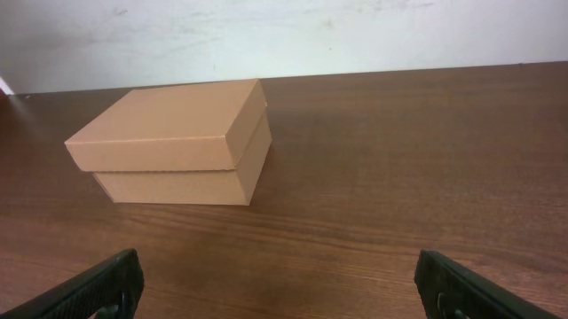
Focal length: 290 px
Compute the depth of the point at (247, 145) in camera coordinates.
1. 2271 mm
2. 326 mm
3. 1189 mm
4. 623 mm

2

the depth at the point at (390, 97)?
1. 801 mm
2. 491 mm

2

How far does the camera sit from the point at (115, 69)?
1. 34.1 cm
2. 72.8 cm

2

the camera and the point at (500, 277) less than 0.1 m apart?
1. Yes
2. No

2

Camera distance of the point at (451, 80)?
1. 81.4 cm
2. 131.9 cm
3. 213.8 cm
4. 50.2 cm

4

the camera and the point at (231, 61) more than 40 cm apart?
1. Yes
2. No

1

